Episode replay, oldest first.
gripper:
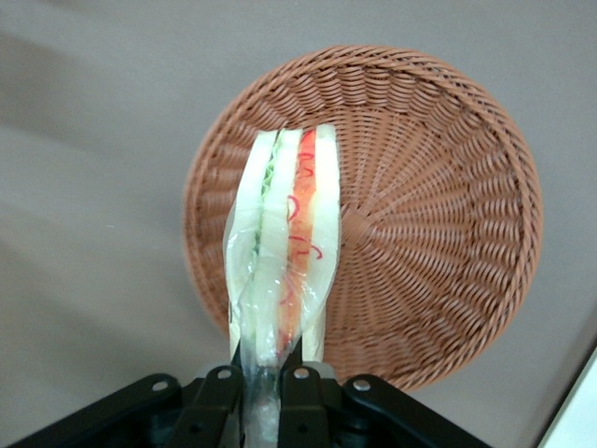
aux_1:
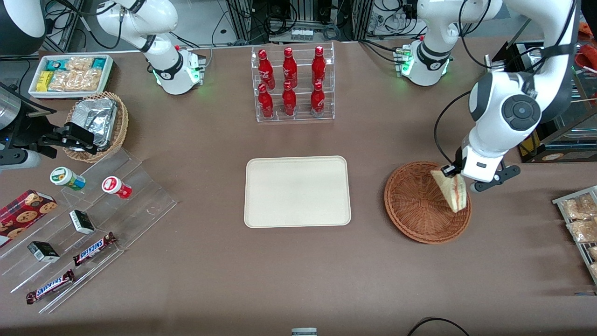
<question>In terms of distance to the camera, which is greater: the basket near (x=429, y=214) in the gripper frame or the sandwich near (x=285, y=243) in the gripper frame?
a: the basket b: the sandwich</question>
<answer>a</answer>
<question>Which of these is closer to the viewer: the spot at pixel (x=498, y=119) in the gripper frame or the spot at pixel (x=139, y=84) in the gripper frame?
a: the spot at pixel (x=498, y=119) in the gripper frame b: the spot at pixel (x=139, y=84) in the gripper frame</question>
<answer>a</answer>
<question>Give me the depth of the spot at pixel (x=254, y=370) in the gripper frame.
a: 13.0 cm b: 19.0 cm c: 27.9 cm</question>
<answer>a</answer>
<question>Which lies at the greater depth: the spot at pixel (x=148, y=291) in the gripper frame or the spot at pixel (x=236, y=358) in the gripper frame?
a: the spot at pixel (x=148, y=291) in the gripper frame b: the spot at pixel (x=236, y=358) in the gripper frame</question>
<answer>a</answer>
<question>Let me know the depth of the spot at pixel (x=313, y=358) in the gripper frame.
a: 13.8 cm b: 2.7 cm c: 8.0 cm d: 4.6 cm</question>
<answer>a</answer>
